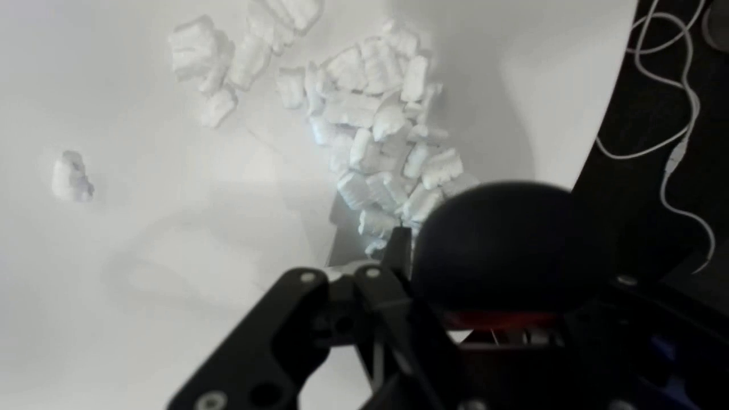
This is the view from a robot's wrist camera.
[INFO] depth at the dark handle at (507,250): 9.7 centimetres.
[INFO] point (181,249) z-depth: 33.2 centimetres.
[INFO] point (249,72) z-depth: 26.7 centimetres.
